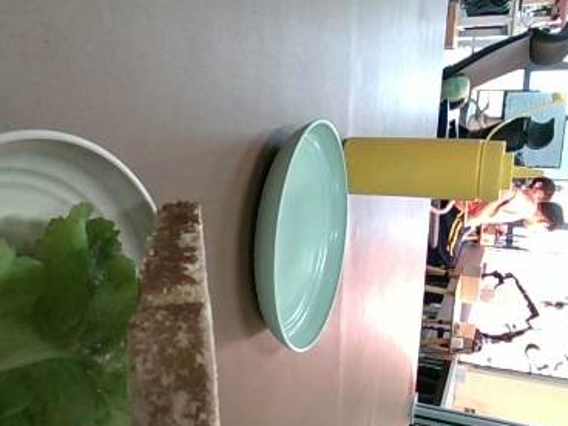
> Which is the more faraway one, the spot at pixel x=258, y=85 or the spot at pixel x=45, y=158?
spot at pixel x=258, y=85
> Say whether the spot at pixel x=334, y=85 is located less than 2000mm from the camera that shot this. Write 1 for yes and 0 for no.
1
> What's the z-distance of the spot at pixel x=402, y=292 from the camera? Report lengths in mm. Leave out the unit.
1211
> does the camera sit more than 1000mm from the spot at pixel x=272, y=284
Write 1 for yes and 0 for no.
0
